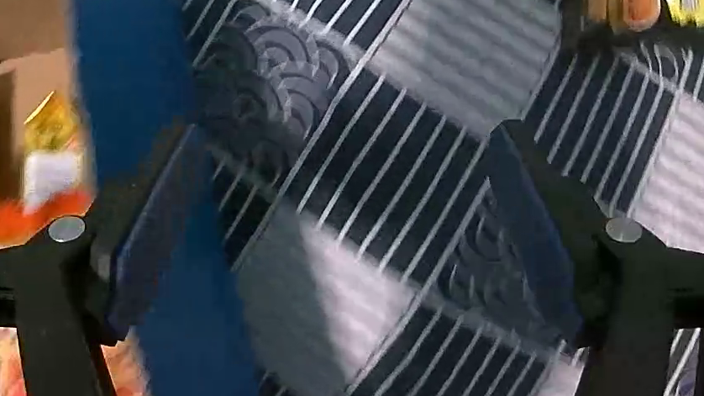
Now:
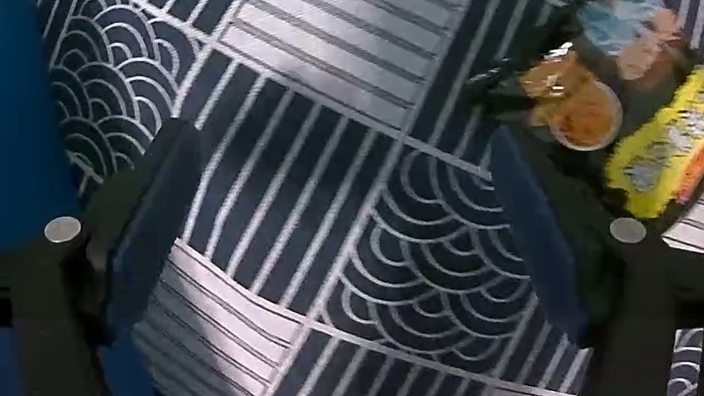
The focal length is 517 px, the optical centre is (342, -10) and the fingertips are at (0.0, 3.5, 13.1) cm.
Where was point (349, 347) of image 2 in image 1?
[447, 323]
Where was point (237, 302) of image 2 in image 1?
[360, 277]
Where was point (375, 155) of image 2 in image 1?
[484, 163]
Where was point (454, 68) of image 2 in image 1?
[547, 99]
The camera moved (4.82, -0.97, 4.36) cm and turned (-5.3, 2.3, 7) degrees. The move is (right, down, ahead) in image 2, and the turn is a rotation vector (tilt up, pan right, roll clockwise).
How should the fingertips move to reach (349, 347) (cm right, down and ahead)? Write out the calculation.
In image 1: (447, 323)
Lens distortion: too large to triangulate
Depth by eye ≈ 14.6 cm
Right of the camera ≈ 0.2 cm
Down from the camera ≈ 12.2 cm
From the fingertips = (right, down, depth) − fingertips = (0.2, 12.2, 14.6) − (0.0, 3.5, 13.1) = (0.2, 8.7, 1.5) cm
Between the fingers? no
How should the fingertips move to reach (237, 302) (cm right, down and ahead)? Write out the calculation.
In image 1: (360, 277)
Lens distortion: too large to triangulate
Depth by eye ≈ 15.1 cm
Right of the camera ≈ -3.6 cm
Down from the camera ≈ 10.6 cm
From the fingertips = (right, down, depth) − fingertips = (-3.6, 10.6, 15.1) − (0.0, 3.5, 13.1) = (-3.6, 7.1, 2.0) cm
Between the fingers? no
